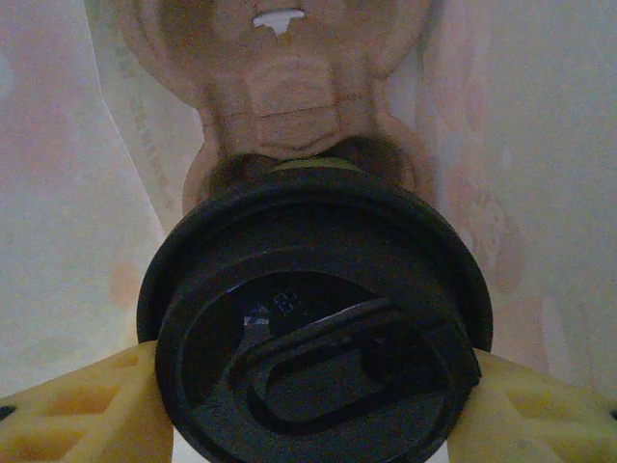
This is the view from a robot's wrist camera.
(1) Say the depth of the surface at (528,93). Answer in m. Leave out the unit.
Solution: 0.175
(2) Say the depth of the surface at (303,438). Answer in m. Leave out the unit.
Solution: 0.084
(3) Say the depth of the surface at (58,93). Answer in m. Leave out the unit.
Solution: 0.179
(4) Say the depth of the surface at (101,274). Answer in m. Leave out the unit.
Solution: 0.232
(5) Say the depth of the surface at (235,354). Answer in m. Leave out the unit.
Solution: 0.078
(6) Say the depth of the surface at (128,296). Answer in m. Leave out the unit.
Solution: 0.239
